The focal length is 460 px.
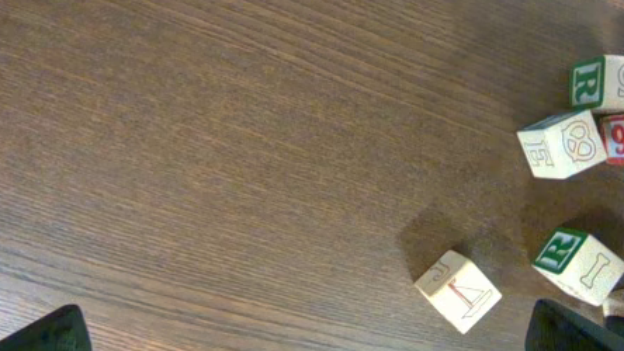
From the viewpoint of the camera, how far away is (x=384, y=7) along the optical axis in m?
0.275

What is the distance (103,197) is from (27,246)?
51 millimetres

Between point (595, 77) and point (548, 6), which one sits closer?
point (595, 77)

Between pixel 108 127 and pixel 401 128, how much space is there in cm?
17.2

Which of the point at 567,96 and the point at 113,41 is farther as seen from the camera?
the point at 567,96

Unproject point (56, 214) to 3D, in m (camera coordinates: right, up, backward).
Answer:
(-0.146, -0.022, -0.260)

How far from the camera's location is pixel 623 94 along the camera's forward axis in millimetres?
257

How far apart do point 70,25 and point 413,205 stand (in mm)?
227

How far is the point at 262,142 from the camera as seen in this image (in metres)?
0.270

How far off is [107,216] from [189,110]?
0.077 metres

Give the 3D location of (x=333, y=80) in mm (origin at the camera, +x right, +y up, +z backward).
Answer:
(13, 57, -274)

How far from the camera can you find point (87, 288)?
0.862 ft

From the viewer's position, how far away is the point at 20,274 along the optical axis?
25.9cm

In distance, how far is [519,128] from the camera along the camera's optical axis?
285mm

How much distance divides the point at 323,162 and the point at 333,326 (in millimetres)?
99

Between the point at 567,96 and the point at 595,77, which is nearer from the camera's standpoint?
the point at 595,77

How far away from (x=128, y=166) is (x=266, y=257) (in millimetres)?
96

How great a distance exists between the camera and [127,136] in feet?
0.863

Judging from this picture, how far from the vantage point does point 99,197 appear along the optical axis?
262 millimetres

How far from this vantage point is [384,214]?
27.8cm

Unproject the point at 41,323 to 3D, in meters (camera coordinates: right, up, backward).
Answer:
(-0.049, -0.027, -0.082)
